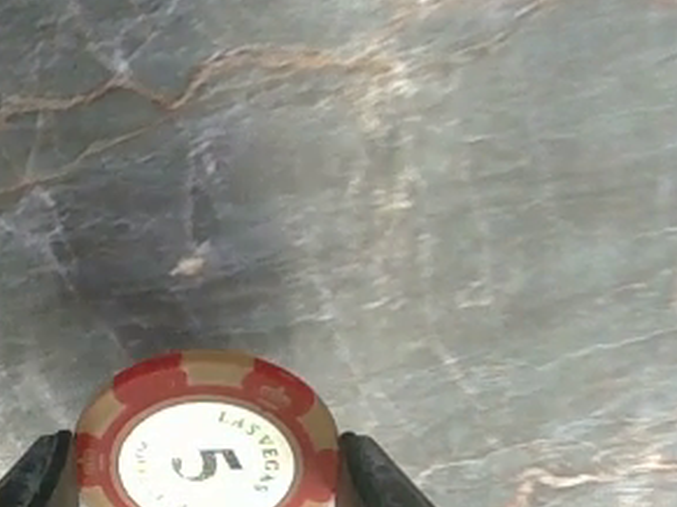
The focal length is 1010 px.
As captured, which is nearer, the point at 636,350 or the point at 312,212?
the point at 312,212

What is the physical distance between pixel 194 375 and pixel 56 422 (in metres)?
0.040

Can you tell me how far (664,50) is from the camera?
6.13 inches

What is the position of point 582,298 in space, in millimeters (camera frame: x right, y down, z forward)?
(40, 8, 174)

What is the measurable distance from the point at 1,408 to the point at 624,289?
0.106 metres

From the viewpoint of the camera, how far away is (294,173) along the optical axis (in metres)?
0.152

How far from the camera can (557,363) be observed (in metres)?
0.179

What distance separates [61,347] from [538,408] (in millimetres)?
85

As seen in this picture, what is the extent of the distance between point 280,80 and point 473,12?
2.8 centimetres

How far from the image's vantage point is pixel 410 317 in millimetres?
168

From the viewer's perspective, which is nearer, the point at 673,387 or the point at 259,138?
the point at 259,138

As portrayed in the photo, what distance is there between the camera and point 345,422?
175 mm

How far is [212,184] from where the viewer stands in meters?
0.150

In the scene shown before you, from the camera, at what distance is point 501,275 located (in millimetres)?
168

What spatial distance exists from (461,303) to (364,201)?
0.026 m

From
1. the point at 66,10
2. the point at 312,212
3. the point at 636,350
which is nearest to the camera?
the point at 66,10

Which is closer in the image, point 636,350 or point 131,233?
point 131,233

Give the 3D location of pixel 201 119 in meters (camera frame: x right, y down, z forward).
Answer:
(-0.020, -0.019, 0.145)

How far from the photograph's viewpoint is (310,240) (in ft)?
0.517

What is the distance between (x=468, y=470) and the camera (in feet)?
0.611

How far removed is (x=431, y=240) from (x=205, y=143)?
40 millimetres

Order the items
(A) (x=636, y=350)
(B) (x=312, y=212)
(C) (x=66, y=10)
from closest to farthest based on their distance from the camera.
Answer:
(C) (x=66, y=10)
(B) (x=312, y=212)
(A) (x=636, y=350)

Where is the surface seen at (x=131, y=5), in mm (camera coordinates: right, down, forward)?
(-28, -33, 135)
